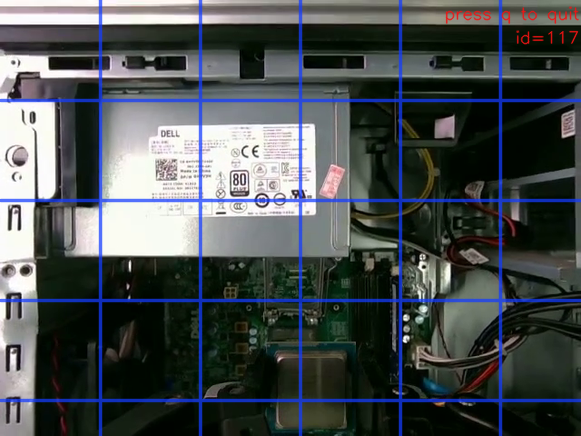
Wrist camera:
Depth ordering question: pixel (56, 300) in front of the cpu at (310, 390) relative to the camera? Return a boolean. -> false
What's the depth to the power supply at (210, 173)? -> around 16.7 centimeters
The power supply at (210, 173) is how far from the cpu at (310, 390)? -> around 10.4 centimeters
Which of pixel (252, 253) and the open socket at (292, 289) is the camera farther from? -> the open socket at (292, 289)
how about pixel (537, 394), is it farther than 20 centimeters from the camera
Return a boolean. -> true
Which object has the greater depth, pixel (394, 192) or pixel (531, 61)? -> pixel (394, 192)
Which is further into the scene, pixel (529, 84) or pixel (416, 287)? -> pixel (416, 287)
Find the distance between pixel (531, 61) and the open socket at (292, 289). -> around 22.5 centimeters
